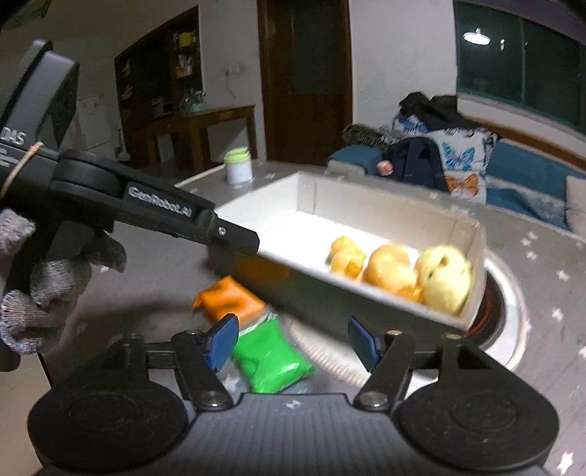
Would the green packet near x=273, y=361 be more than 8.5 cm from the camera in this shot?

yes

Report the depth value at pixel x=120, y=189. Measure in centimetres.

around 10.0 cm

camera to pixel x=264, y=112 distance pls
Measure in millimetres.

around 2267 mm

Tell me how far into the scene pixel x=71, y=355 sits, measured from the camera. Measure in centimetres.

around 21.0 cm

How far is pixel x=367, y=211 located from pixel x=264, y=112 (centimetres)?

around 229.7 cm

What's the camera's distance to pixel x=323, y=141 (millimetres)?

around 2301 mm

